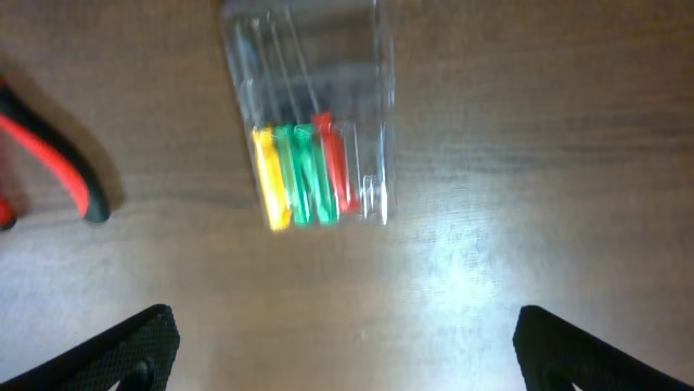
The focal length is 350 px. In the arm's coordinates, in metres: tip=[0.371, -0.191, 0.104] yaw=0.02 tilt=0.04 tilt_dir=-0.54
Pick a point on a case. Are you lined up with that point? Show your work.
Case: at (309, 129)
Where the gripper would land: (338, 175)
Gap right in the picture ≈ -0.014 m
Gap up in the picture ≈ 0.025 m
Picture right, in the arm's axes = (cos(yaw), sin(yaw)) = (cos(0.02), sin(0.02)) = (1.000, 0.020)
Picture up, in the arm's axes = (-sin(yaw), cos(yaw)) = (-0.020, 1.000)
Move = gap right × picture right + gap up × picture up = -0.014 × (1.000, 0.020) + 0.025 × (-0.020, 1.000) = (-0.015, 0.025) m
New position = tip + move = (0.371, -0.191) + (-0.015, 0.025) = (0.356, -0.166) m
Distance to move = √((-0.015)² + 0.025²) = 0.029 m
Lined up (within 0.02 m)? 0.029 ≥ 0.02, so no
